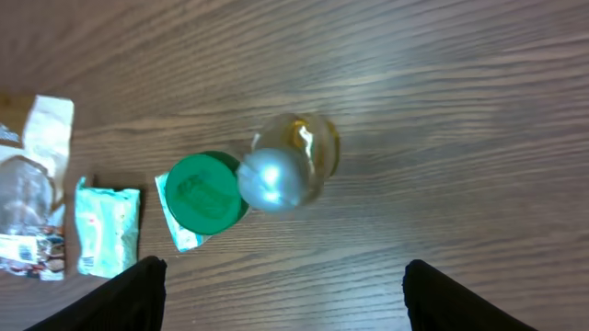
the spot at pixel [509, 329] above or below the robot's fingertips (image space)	Below.
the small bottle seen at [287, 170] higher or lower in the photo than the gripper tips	Higher.
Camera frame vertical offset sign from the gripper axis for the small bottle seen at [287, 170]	Up.
